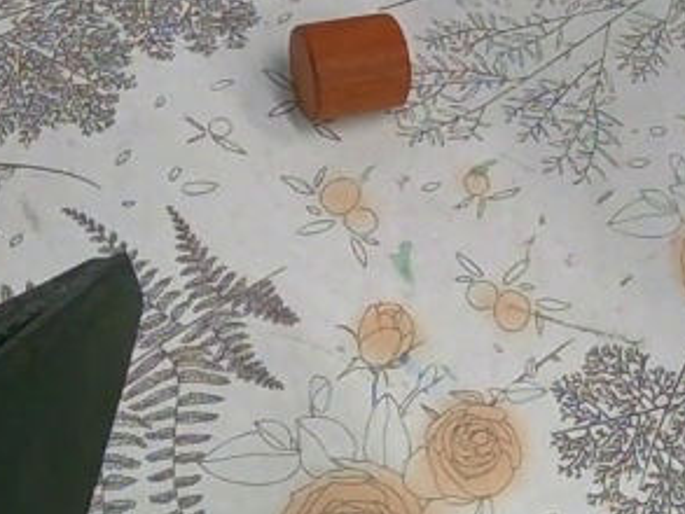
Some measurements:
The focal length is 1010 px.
the point at (550,206) z-depth: 31 cm.
depth at the point at (531,61): 33 cm.
depth at the point at (396,466): 27 cm.
sensor-to-point at (513,377) distance: 29 cm.
straight-line distance the point at (309,260) to the point at (550,206): 8 cm.
